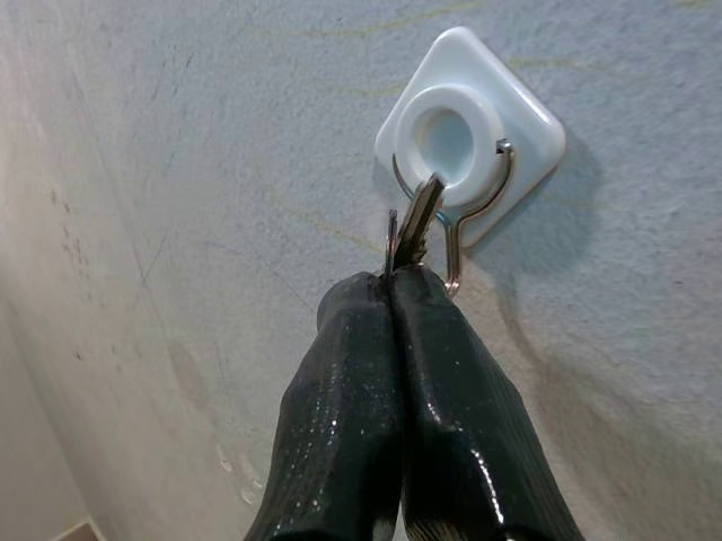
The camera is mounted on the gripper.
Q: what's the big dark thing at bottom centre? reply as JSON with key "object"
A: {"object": "gripper fingers"}
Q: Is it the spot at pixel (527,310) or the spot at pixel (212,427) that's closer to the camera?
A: the spot at pixel (527,310)
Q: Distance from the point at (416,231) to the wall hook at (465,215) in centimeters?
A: 1.3 centimetres
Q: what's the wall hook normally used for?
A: It's used for hanging light items on a wall.
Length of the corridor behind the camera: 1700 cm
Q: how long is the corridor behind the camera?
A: The corridor behind the camera is 1700 cm long.
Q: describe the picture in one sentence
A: Two dark gripper fingers pinch some small metal pieces next to a white diamond-shaped hook with a wire hanger on a scuffed, pale wall.
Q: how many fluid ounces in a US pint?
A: 16 US fluid ounces
